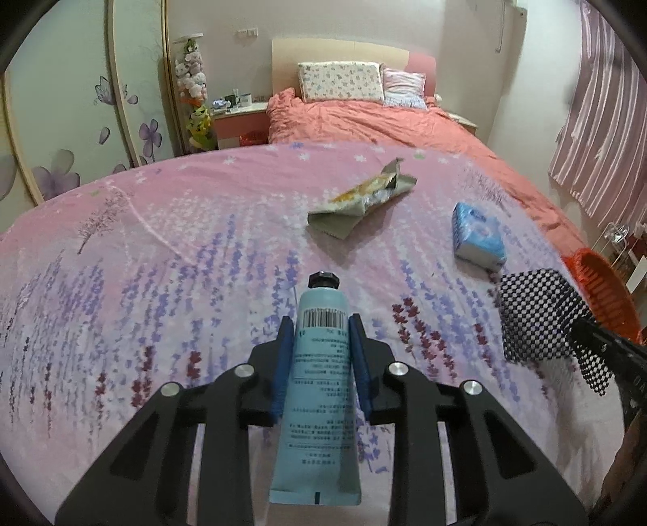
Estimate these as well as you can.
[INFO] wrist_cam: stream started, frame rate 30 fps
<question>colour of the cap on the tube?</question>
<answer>black</answer>
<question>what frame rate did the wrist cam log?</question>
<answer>The wrist cam logged 30 fps.</answer>
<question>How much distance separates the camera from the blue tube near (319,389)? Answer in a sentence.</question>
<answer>It's 8.6 centimeters away.</answer>
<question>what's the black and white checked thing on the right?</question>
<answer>It looks like a piece of checked cloth.</answer>
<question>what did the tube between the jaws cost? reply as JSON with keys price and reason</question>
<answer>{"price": null, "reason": "can't tell the price from the photo"}</answer>
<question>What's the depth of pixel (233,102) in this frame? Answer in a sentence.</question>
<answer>It's about 154.8 centimeters away.</answer>
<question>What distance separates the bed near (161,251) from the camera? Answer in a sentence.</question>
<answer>It's roughly 19.4 centimeters from the lens.</answer>
